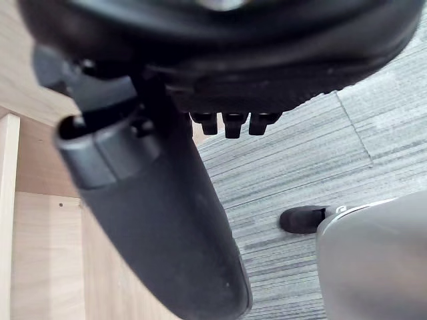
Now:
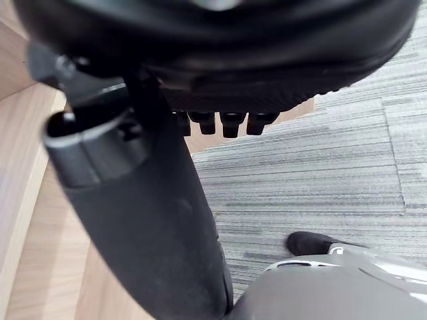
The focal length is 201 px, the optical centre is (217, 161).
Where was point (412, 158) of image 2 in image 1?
[364, 115]
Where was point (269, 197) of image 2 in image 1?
[252, 186]
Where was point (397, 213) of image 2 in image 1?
[366, 166]
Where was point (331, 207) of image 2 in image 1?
[309, 178]
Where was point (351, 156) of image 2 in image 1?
[313, 127]
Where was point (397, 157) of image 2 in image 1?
[352, 117]
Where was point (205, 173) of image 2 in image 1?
hidden
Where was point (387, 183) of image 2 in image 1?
[350, 143]
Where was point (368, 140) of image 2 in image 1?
[323, 109]
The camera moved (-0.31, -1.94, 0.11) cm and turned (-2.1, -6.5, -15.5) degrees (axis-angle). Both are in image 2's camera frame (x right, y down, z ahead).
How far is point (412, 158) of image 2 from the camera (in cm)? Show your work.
Same point in image 1: (364, 115)
Lens distortion: small
Without the rotation = (364, 115) rotated by (2.1, 6.5, 15.5) degrees = (412, 151)
Shift in y = 151 − 158 = -7 px, too small to triangulate
Estimated depth ≈ 50.0 cm
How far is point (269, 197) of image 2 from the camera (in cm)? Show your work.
Same point in image 1: (252, 186)
Lens distortion: small
Without the rotation = (252, 186) rotated by (2.1, 6.5, 15.5) degrees = (268, 191)
Shift in y = 191 − 197 = -6 px, too small to triangulate
Estimated depth ≈ 60.9 cm
